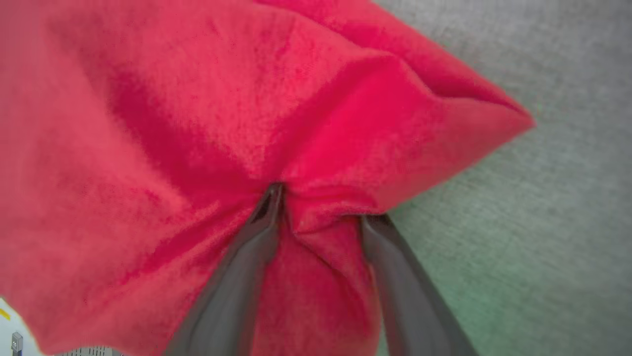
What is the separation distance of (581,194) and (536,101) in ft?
0.097

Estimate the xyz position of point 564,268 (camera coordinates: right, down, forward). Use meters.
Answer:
(0.076, 0.028, 0.069)

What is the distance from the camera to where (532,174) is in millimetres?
70

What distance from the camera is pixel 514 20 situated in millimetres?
65

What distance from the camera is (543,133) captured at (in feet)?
0.219

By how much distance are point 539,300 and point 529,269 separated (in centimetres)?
1.1

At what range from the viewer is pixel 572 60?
6.2 centimetres

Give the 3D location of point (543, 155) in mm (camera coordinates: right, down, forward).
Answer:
(67, -6, 68)

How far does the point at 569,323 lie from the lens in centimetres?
7.1

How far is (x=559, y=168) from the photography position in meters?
0.066

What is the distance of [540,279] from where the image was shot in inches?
2.88

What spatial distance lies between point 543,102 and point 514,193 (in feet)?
0.091

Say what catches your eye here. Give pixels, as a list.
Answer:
- garment [173,123]

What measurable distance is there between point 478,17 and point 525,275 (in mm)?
81

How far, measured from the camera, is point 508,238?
7.6 centimetres
